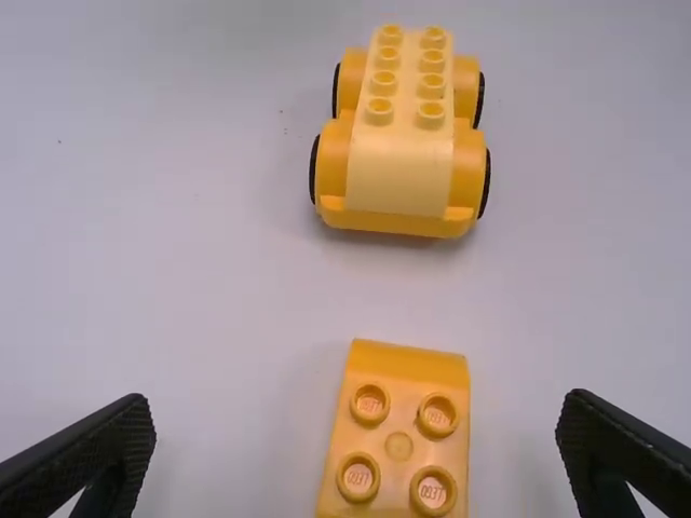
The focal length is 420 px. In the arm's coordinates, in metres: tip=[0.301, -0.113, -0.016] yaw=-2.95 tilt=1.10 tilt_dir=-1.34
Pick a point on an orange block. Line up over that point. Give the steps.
Orange block: at (400, 446)
Going straight down, the gripper lands at: (358, 420)
Error right in the image ≈ 0.009 m
Error up in the image ≈ -0.006 m
Image right, in the arm's axes = (cos(yaw), sin(yaw)) = (cos(-2.95), sin(-2.95)) = (-0.982, -0.190)
Image up, in the arm's axes = (-sin(yaw), cos(yaw)) = (0.190, -0.982)
Move = error right × image right + error up × image up = 0.009 × (-0.982, -0.190) + (-0.006) × (0.190, -0.982) = (-0.010, 0.004) m
Goal = tip + move = (0.301, -0.113) + (-0.010, 0.004) = (0.291, -0.109) m
Distance to move = √((-0.010)² + 0.004²) = 0.011 m
Lined up to begin with (within 0.02 m)? 0.011 < 0.02, so yes
